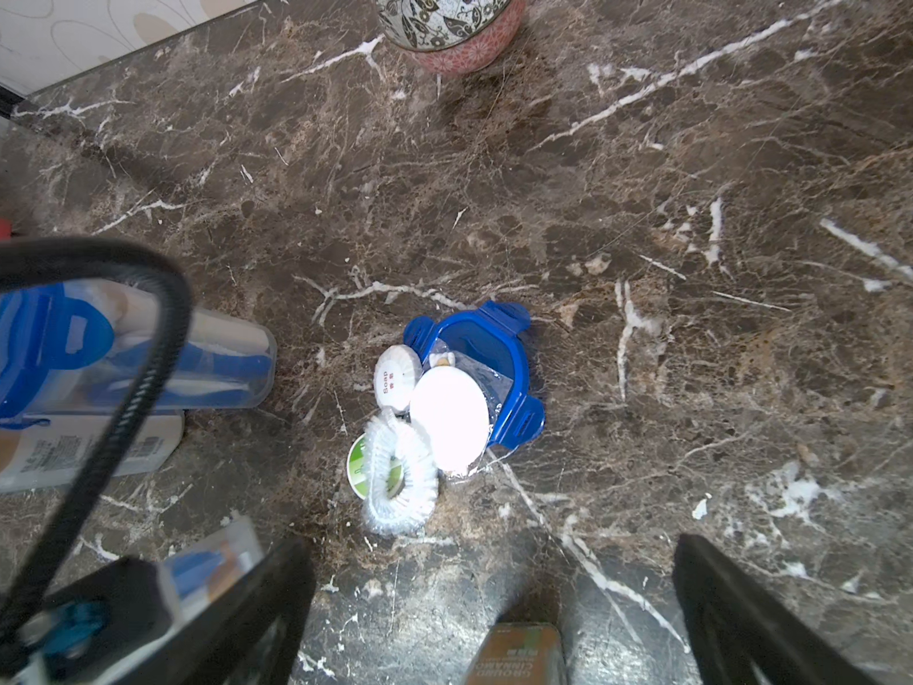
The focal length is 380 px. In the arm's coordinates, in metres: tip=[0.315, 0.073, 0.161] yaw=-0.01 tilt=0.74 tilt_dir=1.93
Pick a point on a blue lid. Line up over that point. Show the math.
Blue lid: at (58, 338)
Going straight down, the gripper lands at: (570, 482)
Gap right in the picture ≈ -0.226 m
Gap up in the picture ≈ 0.067 m
Picture right, in the arm's axes = (cos(yaw), sin(yaw)) = (cos(-0.01), sin(-0.01)) = (1.000, -0.010)
Picture up, in the arm's axes = (-sin(yaw), cos(yaw)) = (0.010, 1.000)
Move = gap right × picture right + gap up × picture up = -0.226 × (1.000, -0.010) + 0.067 × (0.010, 1.000) = (-0.225, 0.069) m
Target = tip + move = (0.315, 0.073) + (-0.225, 0.069) = (0.090, 0.142) m
Length of the move = √((-0.225)² + 0.069²) = 0.235 m
Already lined up (within 0.02 m)? 0.235 ≥ 0.02, so no
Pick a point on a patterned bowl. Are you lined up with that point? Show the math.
Patterned bowl: at (469, 39)
Going straight down, the gripper lands at: (570, 482)
Gap right in the picture ≈ -0.049 m
Gap up in the picture ≈ 0.260 m
Picture right, in the arm's axes = (cos(yaw), sin(yaw)) = (cos(-0.01), sin(-0.01)) = (1.000, -0.010)
Picture up, in the arm's axes = (-sin(yaw), cos(yaw)) = (0.010, 1.000)
Move = gap right × picture right + gap up × picture up = -0.049 × (1.000, -0.010) + 0.260 × (0.010, 1.000) = (-0.046, 0.260) m
Target = tip + move = (0.315, 0.073) + (-0.046, 0.260) = (0.269, 0.333) m
Length of the move = √((-0.046)² + 0.260²) = 0.264 m
Lined up (within 0.02 m)? 0.264 ≥ 0.02, so no
